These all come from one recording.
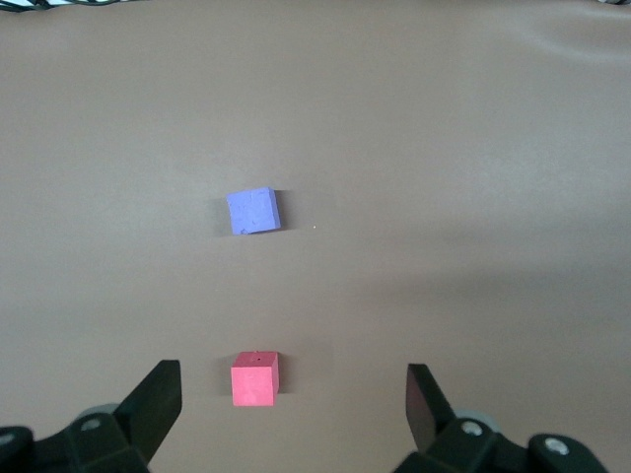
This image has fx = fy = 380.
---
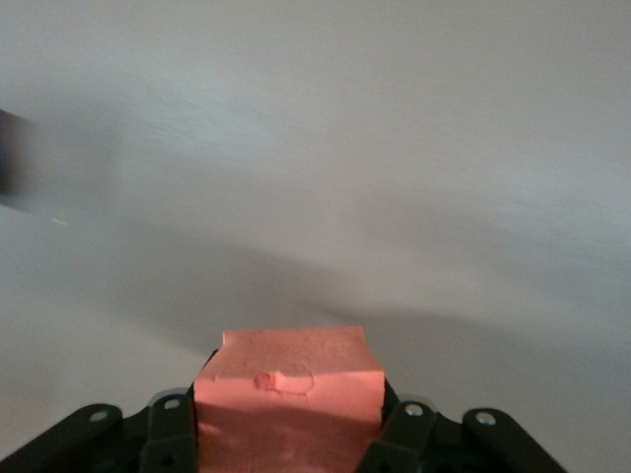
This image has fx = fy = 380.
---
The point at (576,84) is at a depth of 19.3 centimetres.
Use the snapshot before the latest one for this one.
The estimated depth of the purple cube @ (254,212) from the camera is 53.4 centimetres.
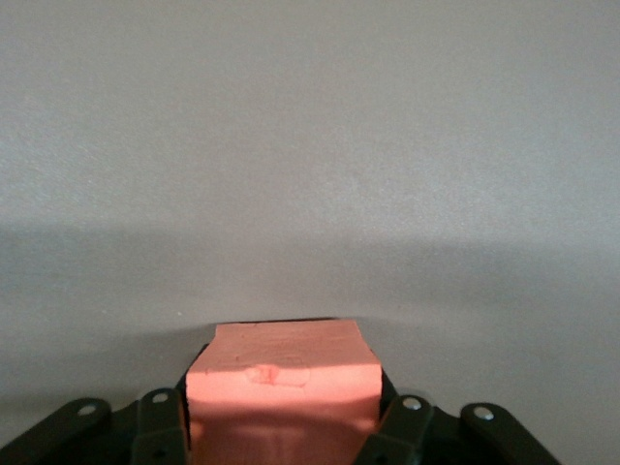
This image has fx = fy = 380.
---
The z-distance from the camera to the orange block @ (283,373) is 11.7 centimetres.
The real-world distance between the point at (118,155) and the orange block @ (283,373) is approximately 11.3 centimetres.
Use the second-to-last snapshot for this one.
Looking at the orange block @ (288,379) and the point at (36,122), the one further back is the point at (36,122).
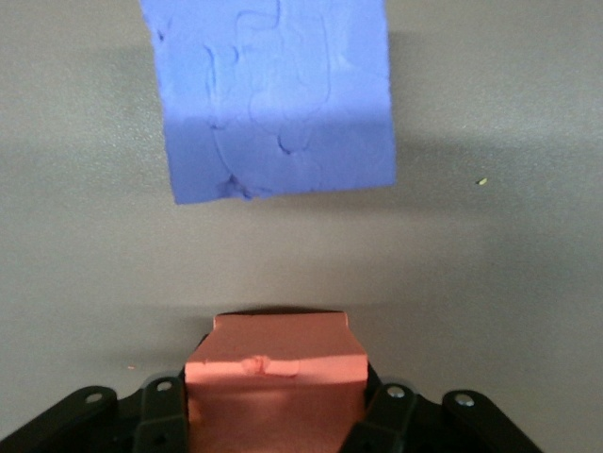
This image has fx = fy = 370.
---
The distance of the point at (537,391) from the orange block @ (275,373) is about 14.1 centimetres.
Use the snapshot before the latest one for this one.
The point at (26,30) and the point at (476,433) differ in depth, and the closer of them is the point at (476,433).
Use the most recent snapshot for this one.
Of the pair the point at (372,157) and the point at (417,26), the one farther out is the point at (417,26).
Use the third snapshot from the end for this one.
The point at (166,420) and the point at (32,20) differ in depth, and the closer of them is the point at (166,420).
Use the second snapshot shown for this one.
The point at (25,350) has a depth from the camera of 27.2 centimetres.
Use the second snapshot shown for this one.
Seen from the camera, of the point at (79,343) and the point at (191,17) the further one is the point at (79,343).
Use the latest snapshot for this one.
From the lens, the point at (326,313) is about 16.7 centimetres away.
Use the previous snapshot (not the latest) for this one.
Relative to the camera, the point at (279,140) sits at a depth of 16.9 centimetres.
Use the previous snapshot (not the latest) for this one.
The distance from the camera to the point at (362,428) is 12.0 centimetres.
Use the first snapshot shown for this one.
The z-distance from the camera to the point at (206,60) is 57.4 centimetres.
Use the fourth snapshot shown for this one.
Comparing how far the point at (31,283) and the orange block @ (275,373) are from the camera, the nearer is the orange block @ (275,373).
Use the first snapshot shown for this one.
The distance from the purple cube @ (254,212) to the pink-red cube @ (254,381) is 24.2 centimetres.
